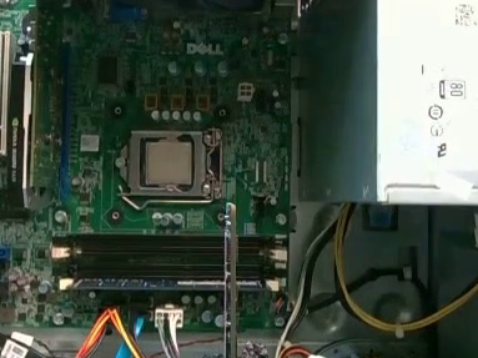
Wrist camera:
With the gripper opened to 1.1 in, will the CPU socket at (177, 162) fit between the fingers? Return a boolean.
false
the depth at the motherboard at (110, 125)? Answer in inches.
13.9 in, roughly.
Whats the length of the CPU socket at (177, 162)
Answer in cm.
Estimated 7.4 cm.
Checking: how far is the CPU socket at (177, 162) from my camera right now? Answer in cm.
35.0 cm, roughly.
